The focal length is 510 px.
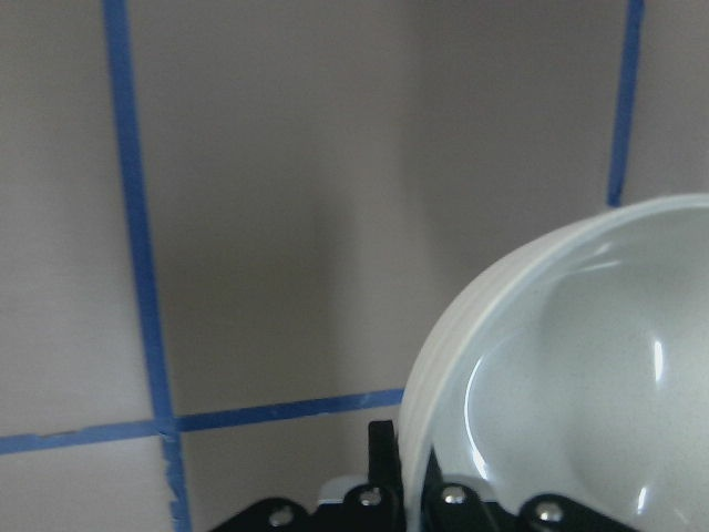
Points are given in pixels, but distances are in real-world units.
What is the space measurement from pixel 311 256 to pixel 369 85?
3.27 inches

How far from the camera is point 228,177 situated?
23.2 cm

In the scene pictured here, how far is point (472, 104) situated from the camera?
0.241 metres

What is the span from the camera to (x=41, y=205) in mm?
222

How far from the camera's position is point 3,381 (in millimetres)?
238

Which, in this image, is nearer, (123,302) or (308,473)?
(123,302)

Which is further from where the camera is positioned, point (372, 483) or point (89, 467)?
point (89, 467)

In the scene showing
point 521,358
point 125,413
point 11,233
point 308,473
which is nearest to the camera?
point 521,358

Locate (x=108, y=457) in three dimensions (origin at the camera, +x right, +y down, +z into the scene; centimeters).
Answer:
(-12.5, 9.5, 25.4)

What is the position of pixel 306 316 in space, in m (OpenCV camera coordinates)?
(-0.026, 0.025, 0.253)

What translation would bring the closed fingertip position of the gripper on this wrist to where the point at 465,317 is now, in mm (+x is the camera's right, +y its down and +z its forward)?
(17, -44, -20)

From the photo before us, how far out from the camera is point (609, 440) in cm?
19.7

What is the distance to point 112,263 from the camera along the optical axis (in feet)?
0.765

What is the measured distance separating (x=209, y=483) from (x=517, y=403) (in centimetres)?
16.4

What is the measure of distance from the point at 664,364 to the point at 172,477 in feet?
0.760

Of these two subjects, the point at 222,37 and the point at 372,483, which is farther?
the point at 222,37

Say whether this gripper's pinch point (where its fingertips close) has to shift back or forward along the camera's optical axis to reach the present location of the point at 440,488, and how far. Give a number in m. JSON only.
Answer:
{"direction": "back", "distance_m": 0.045}

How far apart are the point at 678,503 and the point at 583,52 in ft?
0.646

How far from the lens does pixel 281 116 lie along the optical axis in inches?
9.04

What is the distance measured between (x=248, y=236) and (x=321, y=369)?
7.7 cm

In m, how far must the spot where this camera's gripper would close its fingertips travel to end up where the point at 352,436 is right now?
0.117

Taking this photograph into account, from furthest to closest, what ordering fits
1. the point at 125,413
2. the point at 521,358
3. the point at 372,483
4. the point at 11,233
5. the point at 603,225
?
the point at 125,413, the point at 11,233, the point at 521,358, the point at 603,225, the point at 372,483

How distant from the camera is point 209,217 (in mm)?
235

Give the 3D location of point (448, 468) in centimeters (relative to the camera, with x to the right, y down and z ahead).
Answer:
(3.2, 7.3, 18.4)

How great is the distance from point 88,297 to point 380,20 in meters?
0.182

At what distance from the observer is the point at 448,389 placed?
0.135 m

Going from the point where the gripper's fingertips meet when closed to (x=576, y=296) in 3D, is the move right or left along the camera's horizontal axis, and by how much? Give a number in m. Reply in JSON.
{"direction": "right", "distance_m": 0.064}
